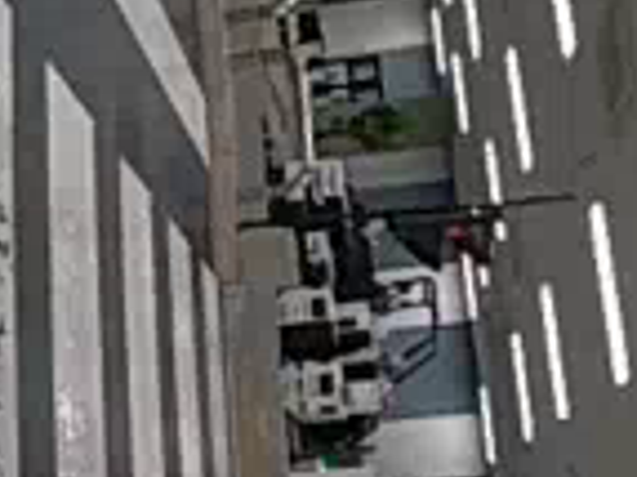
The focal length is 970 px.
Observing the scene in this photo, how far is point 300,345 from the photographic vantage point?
9.545 meters

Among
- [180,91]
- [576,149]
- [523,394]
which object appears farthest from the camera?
[523,394]

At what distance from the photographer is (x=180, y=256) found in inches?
218.82

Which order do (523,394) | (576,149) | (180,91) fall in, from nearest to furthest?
(180,91) → (576,149) → (523,394)

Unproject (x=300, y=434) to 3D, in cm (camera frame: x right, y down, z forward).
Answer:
(-19.4, 204.1, 992.5)

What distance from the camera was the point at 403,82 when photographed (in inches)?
588.41

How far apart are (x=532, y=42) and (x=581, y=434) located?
3.389 m

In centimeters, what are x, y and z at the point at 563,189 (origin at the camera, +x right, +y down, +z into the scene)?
(194.8, -37.9, 789.0)

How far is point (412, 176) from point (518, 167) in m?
5.054

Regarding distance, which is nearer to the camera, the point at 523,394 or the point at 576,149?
the point at 576,149

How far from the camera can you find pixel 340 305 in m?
10.366

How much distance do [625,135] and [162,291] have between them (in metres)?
3.014

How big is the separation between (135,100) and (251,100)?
361.4cm

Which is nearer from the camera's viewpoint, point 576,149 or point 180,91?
point 180,91

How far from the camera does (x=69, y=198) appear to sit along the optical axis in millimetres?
3627

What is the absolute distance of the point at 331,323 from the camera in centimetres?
964.9

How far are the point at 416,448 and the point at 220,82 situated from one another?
9.101 meters

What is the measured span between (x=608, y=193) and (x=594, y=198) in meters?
0.360

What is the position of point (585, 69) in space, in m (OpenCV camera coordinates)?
(1.859, -1.172, 6.960)

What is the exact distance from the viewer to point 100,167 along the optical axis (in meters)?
4.109

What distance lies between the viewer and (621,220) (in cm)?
627.1

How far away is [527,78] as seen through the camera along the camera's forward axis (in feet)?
29.540
